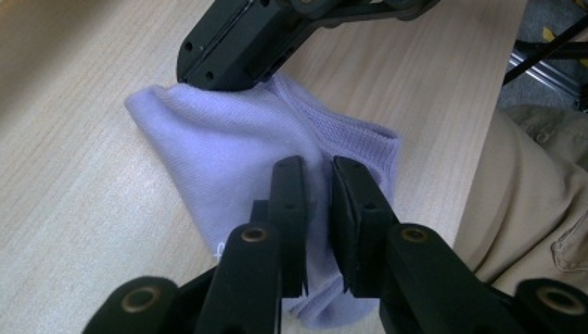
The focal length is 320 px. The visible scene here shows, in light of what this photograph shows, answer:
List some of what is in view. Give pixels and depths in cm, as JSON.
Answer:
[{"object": "sock", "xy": [253, 140], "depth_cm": 9.3}]

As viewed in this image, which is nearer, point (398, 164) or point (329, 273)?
point (329, 273)

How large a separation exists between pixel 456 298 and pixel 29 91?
140mm

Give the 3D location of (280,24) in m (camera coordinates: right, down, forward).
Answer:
(-0.004, -0.039, 0.088)

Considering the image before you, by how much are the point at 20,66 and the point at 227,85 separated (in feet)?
0.270

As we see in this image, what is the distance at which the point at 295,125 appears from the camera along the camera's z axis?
0.097 meters

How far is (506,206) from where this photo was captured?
0.235 meters

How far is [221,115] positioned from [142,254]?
0.192 ft

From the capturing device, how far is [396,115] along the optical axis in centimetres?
14.9

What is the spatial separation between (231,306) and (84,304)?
3.22 inches

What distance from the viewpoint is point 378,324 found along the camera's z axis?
114 mm

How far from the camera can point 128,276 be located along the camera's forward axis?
108mm

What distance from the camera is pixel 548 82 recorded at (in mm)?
1111

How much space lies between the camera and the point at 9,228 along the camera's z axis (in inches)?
3.97

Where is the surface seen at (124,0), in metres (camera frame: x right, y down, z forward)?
(-0.067, -0.066, 0.124)

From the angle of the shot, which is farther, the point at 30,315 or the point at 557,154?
the point at 557,154

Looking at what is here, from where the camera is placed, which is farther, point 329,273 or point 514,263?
point 514,263

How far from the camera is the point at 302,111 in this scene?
4.10 inches
